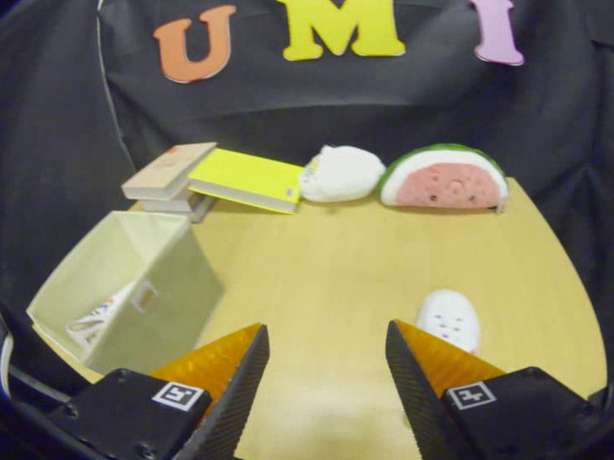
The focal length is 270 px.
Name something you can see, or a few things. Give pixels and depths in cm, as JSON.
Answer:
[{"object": "tan book", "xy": [169, 170], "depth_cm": 61.0}, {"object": "watermelon-slice plush", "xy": [446, 179], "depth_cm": 48.1}, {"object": "yellow book", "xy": [247, 180], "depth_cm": 61.0}, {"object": "pale wooden counter", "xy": [331, 276], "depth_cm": 43.8}, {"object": "white perforated shoe", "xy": [448, 318], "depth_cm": 28.7}, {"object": "white plush toy", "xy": [343, 173], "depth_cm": 56.5}]

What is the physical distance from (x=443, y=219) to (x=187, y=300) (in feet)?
1.60

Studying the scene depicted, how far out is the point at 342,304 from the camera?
38.7 centimetres

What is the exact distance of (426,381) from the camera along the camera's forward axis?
8.0 cm

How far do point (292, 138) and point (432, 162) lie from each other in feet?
1.64

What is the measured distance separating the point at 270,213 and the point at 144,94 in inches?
31.02

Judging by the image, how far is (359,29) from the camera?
1.803 feet

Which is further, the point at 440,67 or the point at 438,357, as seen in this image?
the point at 440,67

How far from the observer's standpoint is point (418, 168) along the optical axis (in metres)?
0.49

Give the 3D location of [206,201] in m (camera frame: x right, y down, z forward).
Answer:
(-0.259, -0.081, 0.663)

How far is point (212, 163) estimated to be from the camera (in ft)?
2.10

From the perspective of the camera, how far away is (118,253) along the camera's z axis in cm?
42.3

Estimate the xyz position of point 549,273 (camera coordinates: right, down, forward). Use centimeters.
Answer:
(41.9, 9.9, 32.6)

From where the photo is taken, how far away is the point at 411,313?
13.69 inches

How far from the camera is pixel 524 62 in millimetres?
459

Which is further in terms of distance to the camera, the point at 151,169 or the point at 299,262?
the point at 151,169

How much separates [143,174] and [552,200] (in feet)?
4.75

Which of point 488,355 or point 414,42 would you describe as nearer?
point 488,355
